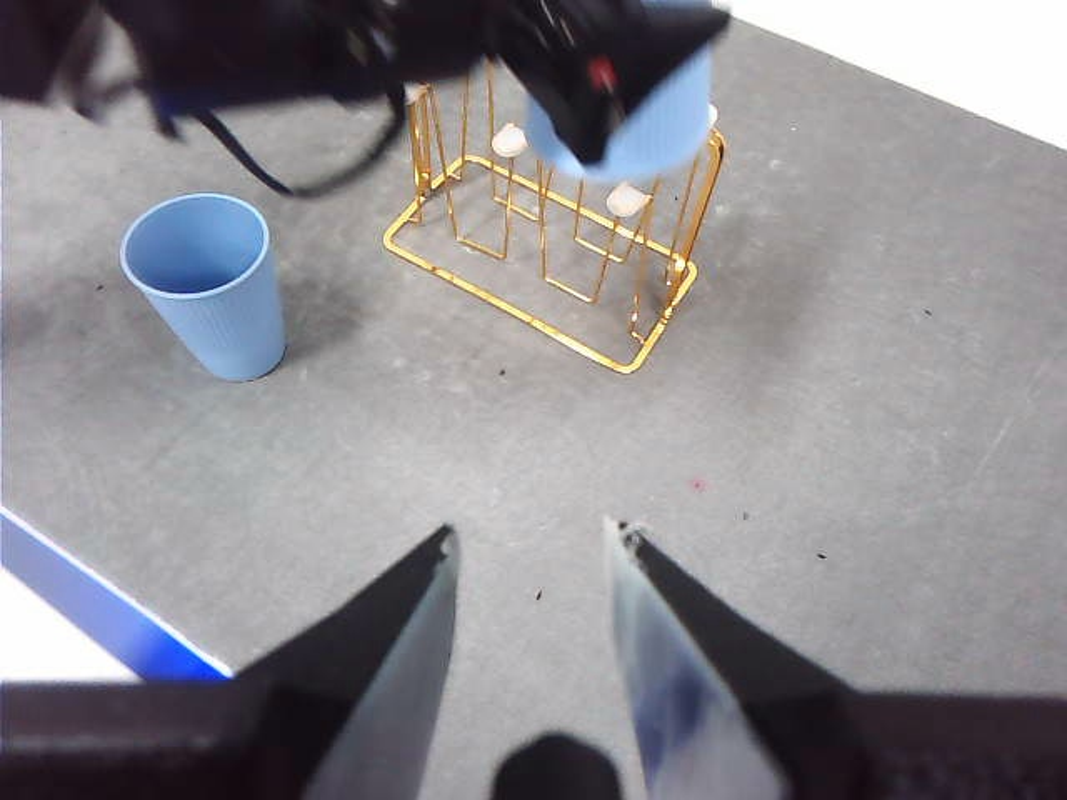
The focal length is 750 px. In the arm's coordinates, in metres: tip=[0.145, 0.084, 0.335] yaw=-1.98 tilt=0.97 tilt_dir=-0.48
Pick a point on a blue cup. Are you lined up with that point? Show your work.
Blue cup: at (197, 257)
Spot straight below the gripper: (473, 786)
Offset right in the image: about -0.200 m
Offset up in the image: about 0.297 m
Image right, in the arm's axes = (cos(yaw), sin(yaw)) = (cos(-1.98), sin(-1.98)) = (-0.398, -0.917)
Image up, in the arm's axes = (-sin(yaw), cos(yaw)) = (0.917, -0.398)
Move = offset right * image right + offset up * image up = -0.200 * (-0.398, -0.917) + 0.297 * (0.917, -0.398) = (0.352, 0.065) m
Target = tip + move = (0.145, 0.084) + (0.352, 0.065) = (0.497, 0.149) m
Distance to move = sqrt(0.352^2 + 0.065^2) = 0.358 m
Lined up (within 0.02 m)? 0.358 >= 0.02, so no
